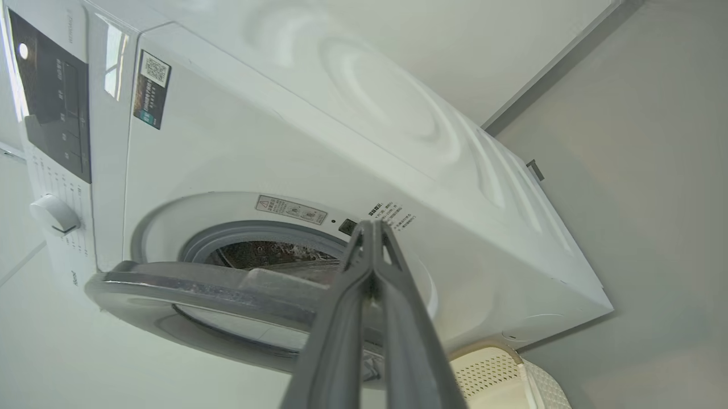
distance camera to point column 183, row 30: 7.3 inches
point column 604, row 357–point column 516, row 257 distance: 10.4 inches
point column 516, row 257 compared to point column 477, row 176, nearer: point column 516, row 257
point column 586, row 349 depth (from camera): 16.6 inches
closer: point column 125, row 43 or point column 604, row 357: point column 125, row 43
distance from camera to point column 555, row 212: 22.1 inches
